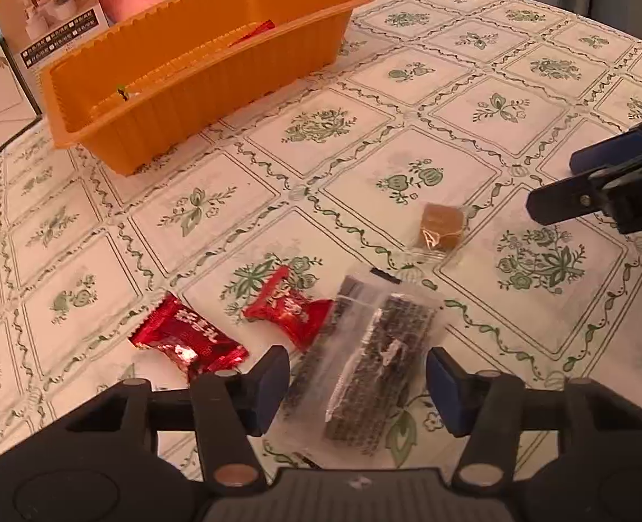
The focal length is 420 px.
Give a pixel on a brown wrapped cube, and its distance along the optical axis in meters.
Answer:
(440, 229), 0.198 meters

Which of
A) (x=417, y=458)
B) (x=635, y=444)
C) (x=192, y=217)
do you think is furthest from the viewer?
(x=192, y=217)

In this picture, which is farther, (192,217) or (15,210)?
(15,210)

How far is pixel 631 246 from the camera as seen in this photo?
0.596 ft

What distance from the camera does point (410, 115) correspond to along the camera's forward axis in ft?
0.915

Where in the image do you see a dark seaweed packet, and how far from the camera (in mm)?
(370, 380), 151 mm

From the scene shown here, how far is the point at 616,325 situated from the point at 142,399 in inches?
7.58

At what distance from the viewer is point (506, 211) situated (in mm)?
213

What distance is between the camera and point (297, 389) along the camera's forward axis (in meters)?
0.154

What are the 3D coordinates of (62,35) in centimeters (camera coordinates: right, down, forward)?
(-33.7, -28.1, 40.1)

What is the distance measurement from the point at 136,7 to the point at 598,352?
1.978 ft

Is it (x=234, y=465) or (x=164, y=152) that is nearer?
(x=234, y=465)

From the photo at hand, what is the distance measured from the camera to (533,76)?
0.966ft

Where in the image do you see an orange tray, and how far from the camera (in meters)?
[105,83], 0.373 meters

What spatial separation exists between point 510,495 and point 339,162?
22.9 centimetres

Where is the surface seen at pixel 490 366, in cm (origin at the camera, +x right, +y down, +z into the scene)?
(7.1, 4.5, 16.4)

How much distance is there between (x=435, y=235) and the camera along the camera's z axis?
0.198m

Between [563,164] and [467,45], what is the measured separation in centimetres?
18.3

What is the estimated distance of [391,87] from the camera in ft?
1.000

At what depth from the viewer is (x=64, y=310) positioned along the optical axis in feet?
0.741
